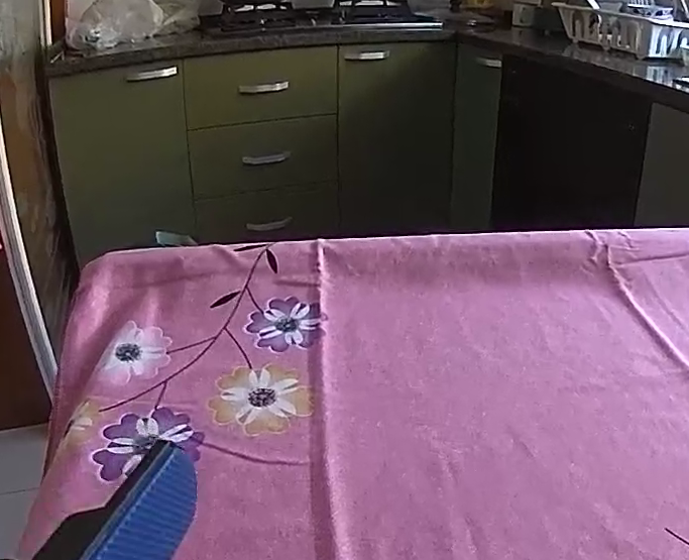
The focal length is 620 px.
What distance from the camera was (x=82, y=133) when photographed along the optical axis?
1.678 m

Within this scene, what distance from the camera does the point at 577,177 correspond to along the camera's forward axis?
1457 mm

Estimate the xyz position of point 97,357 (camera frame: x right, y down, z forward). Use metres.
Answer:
(-0.198, 0.060, 0.463)

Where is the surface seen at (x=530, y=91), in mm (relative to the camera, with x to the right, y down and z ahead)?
(492, -515, 1577)

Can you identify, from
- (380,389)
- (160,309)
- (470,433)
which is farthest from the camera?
(160,309)

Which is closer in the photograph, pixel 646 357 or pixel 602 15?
pixel 646 357

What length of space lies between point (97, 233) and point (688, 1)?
74.76 inches

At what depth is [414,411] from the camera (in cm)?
40.1

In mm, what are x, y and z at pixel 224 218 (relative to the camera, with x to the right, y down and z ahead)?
(-381, -191, 1929)

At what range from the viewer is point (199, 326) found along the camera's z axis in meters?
0.493

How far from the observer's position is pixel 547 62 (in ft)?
4.857

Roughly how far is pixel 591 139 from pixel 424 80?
0.724 metres

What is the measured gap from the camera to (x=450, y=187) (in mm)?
2130

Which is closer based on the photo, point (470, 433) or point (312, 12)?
point (470, 433)

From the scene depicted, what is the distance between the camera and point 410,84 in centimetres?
193.2

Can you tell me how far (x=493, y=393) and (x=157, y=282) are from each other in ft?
1.002

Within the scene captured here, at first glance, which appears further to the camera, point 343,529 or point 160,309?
point 160,309

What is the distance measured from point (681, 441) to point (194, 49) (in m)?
1.679

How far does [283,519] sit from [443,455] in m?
0.105

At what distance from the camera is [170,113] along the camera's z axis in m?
1.744

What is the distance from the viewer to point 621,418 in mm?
377

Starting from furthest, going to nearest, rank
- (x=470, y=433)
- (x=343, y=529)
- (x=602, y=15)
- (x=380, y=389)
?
(x=602, y=15), (x=380, y=389), (x=470, y=433), (x=343, y=529)

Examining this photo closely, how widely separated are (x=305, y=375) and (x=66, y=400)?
0.616 ft
